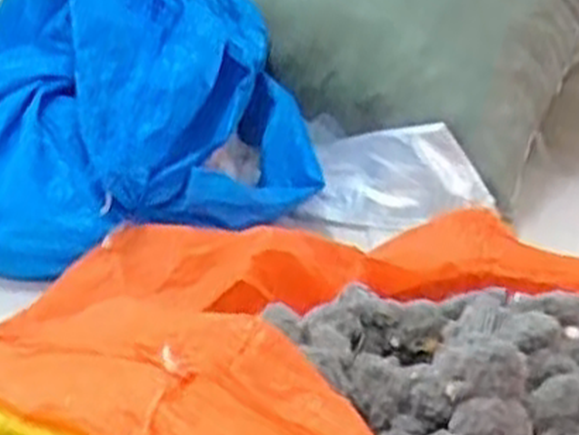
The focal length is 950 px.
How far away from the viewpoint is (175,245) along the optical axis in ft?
5.053

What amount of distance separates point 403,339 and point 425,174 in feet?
1.751

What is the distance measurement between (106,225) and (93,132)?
0.161m

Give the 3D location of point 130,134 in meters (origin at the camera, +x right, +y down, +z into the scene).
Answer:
(-0.266, -0.138, 1.595)

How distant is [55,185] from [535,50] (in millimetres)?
1006

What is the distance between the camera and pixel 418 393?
115.7 centimetres

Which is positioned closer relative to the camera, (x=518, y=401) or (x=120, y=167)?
(x=518, y=401)

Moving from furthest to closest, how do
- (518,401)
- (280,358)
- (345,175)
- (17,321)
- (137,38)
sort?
(345,175), (137,38), (17,321), (518,401), (280,358)

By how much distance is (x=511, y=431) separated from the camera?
1.090 metres

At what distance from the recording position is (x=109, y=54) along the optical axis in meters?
1.642

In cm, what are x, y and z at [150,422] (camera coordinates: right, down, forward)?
(-11.7, 17.3, 79.1)

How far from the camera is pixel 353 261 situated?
1616mm

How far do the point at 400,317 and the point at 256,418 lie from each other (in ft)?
1.965

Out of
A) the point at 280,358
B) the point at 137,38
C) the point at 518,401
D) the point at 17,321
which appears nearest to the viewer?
the point at 280,358

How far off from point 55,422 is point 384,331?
612 millimetres

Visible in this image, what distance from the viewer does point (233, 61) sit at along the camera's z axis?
5.769 ft

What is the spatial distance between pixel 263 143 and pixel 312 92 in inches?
5.41

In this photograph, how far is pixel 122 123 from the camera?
5.251ft

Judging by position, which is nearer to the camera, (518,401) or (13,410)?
(13,410)

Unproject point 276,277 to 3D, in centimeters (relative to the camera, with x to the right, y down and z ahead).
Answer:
(-2.2, 9.5, 150.3)

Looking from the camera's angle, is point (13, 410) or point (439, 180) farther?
point (439, 180)

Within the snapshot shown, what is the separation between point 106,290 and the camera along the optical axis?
149.6 centimetres

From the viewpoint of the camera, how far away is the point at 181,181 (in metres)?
1.619
